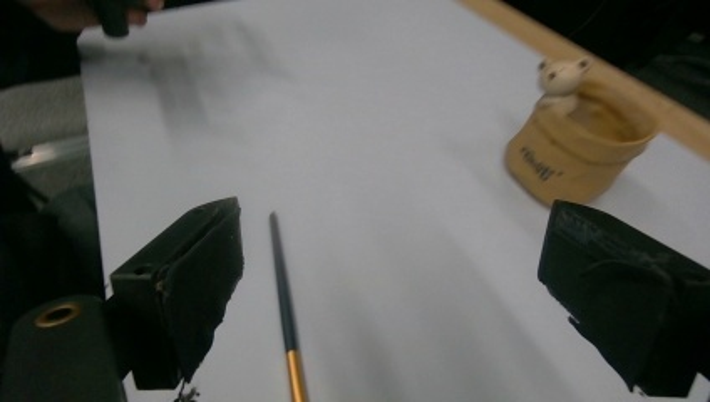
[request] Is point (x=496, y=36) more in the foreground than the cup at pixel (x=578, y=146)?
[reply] no
